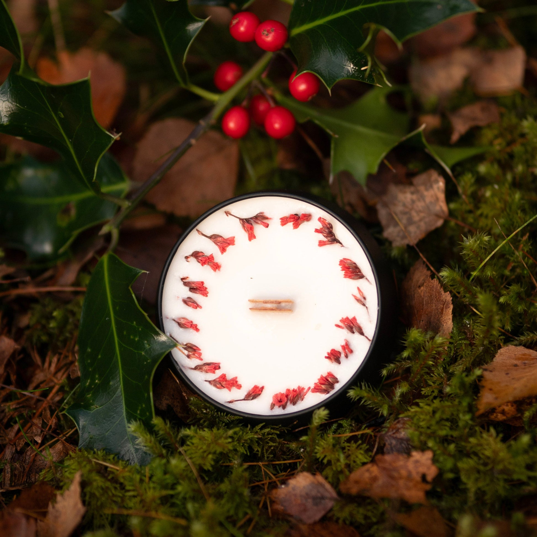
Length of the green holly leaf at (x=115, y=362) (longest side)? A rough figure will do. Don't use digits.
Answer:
Six centimetres.
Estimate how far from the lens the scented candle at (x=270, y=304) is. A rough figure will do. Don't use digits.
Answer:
Twenty-two centimetres.
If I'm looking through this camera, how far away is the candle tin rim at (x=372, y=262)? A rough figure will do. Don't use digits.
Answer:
Twenty-one centimetres.
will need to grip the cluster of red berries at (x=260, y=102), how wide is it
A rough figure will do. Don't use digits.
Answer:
Four centimetres.
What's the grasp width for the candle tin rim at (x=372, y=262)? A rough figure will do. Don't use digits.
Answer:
Seven centimetres.
